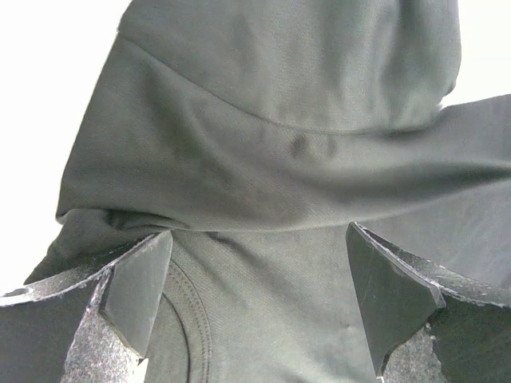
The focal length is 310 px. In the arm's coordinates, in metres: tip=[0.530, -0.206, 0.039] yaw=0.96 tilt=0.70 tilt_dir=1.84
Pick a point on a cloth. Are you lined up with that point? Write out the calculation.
Cloth: pixel (249, 127)
Going straight down, the gripper lands at: (243, 220)
Offset right in the image ≈ 0.008 m
Offset up in the image ≈ 0.046 m
Image right, in the arm's axes = (cos(yaw), sin(yaw)) = (cos(0.96), sin(0.96)) = (0.574, 0.819)
Image up, in the arm's axes = (-sin(yaw), cos(yaw)) = (-0.819, 0.574)
Move = offset right × image right + offset up × image up = 0.008 × (0.574, 0.819) + 0.046 × (-0.819, 0.574) = (-0.033, 0.033) m
Target = tip + move = (0.530, -0.206) + (-0.033, 0.033) = (0.497, -0.173) m
Length of the move = √((-0.033)² + 0.033²) = 0.047 m
Lined up (within 0.02 m)? 0.047 ≥ 0.02, so no
